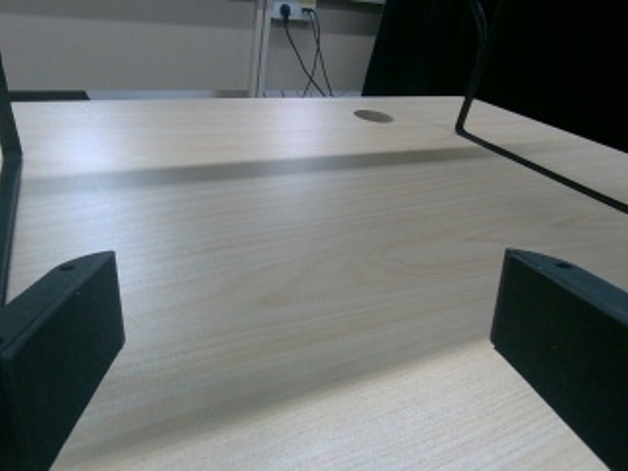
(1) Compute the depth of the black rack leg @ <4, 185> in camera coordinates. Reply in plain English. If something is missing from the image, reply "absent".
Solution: Its depth is about 30.7 cm.
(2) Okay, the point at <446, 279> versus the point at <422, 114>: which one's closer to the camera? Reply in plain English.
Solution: Going with the point at <446, 279>.
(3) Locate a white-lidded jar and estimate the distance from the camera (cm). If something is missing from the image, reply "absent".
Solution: absent
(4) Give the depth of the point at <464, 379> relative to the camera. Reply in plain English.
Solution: The camera is 23.2 cm from the point at <464, 379>.
